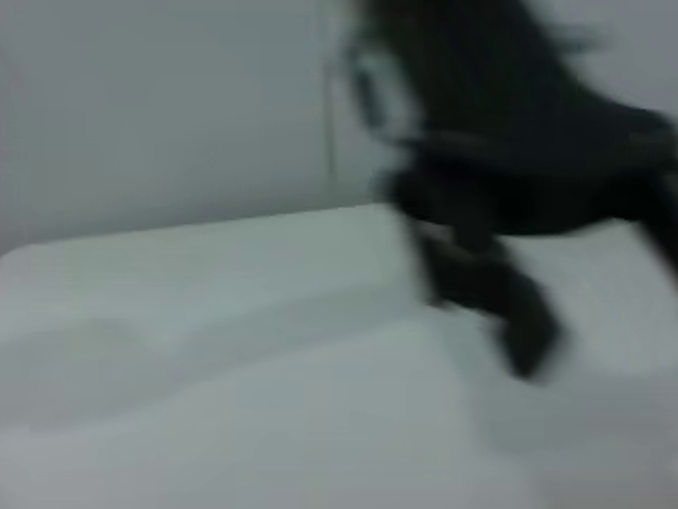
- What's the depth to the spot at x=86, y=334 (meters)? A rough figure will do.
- Roughly 0.67 m
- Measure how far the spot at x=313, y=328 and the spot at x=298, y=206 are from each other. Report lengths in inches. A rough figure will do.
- Roughly 8 in
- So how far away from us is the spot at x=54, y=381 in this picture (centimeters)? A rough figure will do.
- Roughly 62 cm
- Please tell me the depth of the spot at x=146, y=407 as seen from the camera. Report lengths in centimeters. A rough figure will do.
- Roughly 59 cm
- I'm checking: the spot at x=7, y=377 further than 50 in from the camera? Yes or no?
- No
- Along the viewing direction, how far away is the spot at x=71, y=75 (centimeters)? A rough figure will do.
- Roughly 80 cm
